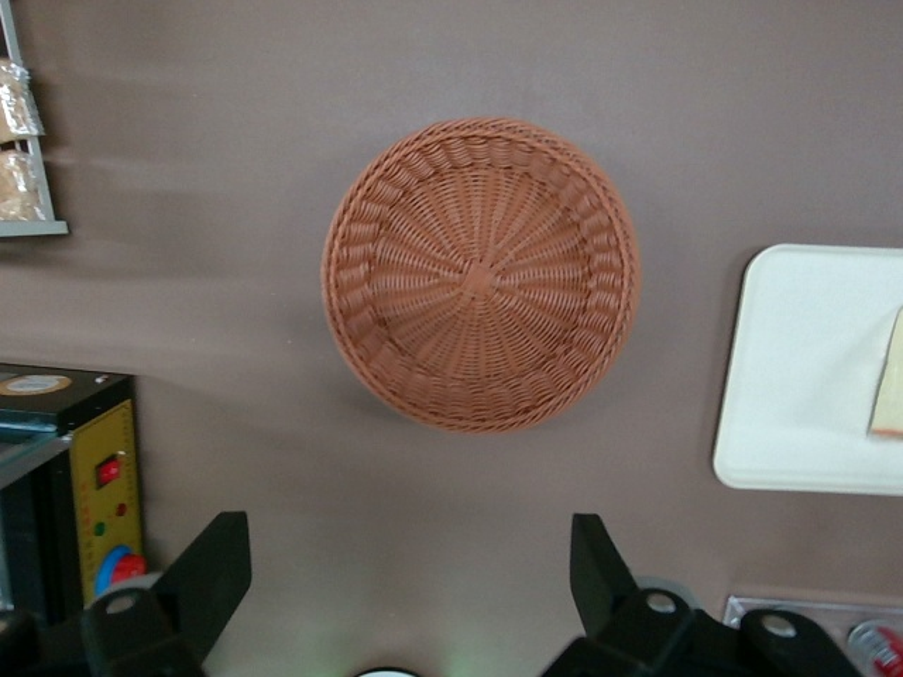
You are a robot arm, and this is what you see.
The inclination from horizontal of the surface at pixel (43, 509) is 42°.
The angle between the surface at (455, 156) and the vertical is 30°.
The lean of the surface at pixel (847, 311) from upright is 89°.
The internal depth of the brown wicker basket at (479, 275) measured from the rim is 4.9 cm.
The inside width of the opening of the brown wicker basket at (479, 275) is 27.3 cm.
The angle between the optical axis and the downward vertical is 13°.
